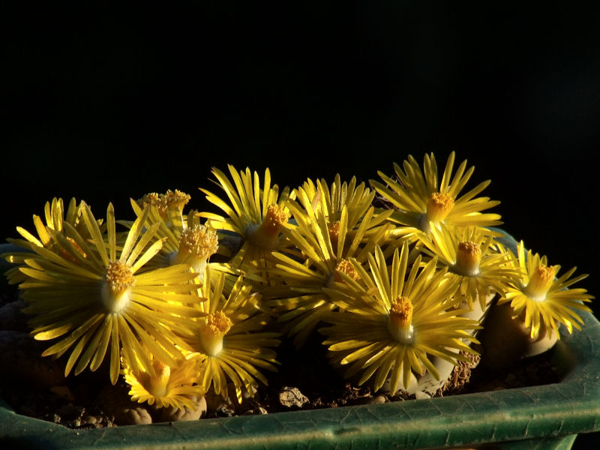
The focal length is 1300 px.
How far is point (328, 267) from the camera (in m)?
0.296
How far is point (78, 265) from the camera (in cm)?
27.8
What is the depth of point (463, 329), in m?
0.281
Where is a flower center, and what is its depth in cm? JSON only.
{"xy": [117, 286], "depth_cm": 26.7}
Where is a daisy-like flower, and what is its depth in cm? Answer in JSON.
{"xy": [106, 298], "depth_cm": 27.0}
